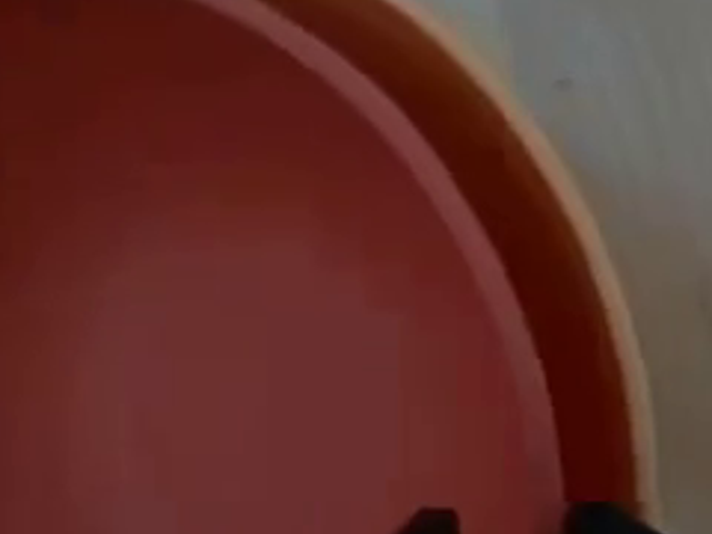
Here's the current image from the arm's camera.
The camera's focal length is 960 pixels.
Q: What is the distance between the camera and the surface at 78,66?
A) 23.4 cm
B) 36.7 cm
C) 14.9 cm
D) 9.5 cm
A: C
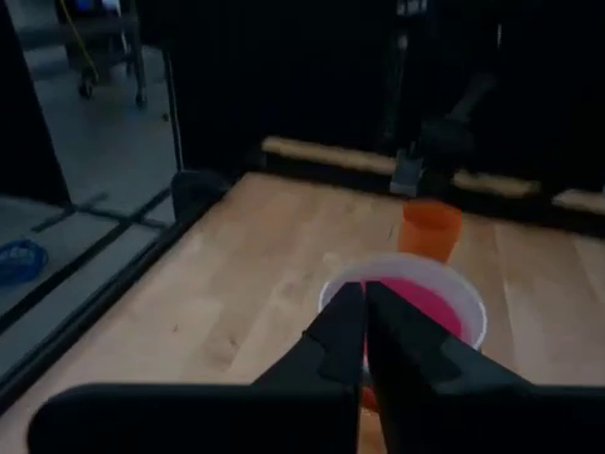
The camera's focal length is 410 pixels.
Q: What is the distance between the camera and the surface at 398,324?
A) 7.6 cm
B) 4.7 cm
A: A
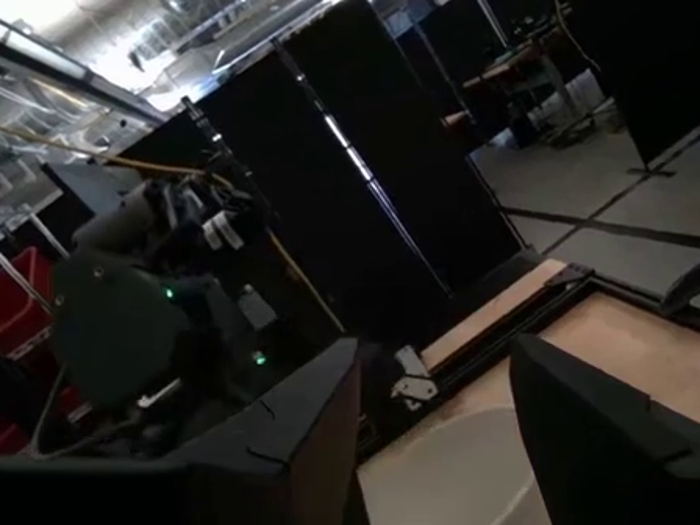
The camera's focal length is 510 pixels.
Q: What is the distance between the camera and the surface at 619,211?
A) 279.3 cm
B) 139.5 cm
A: A
